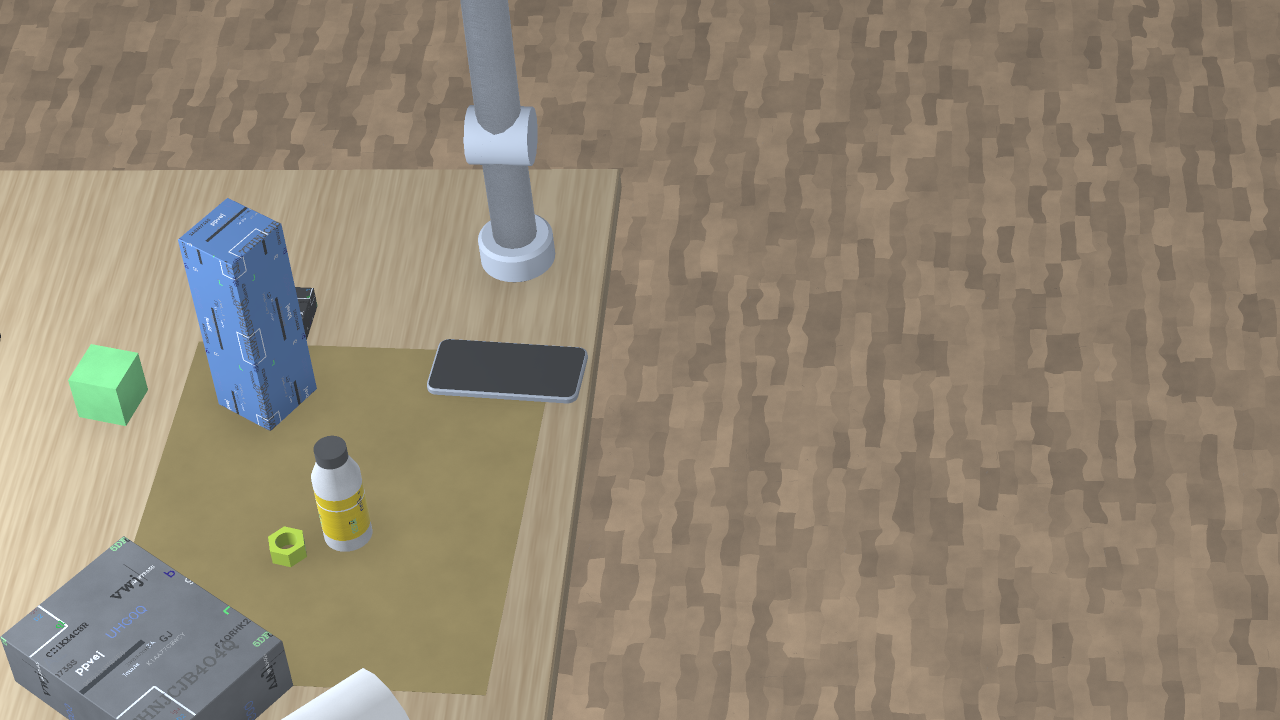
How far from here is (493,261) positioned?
9.878 ft

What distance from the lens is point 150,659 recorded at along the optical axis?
8.613 feet

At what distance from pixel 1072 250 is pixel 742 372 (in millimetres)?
512

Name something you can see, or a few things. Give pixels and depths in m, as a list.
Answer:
- phone [507, 371]: 2.925 m
- box [248, 313]: 2.798 m

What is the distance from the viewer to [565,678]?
372.8 cm

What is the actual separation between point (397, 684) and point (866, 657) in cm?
116.3

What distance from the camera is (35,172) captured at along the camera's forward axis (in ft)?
10.521

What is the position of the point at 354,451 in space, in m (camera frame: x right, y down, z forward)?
(-0.274, 0.088, 2.875)

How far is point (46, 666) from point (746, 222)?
186.1cm

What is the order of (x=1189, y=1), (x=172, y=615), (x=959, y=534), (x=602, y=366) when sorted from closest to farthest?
(x=172, y=615), (x=959, y=534), (x=602, y=366), (x=1189, y=1)

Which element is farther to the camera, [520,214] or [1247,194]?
[1247,194]

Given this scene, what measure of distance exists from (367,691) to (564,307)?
0.807 m

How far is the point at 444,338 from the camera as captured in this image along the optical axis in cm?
297.7

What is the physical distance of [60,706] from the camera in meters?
2.659

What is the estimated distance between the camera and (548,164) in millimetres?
4423

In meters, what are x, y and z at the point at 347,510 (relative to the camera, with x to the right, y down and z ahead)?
(-0.268, 0.138, 2.747)

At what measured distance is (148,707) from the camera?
2.587 meters

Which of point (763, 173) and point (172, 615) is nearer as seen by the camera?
point (172, 615)
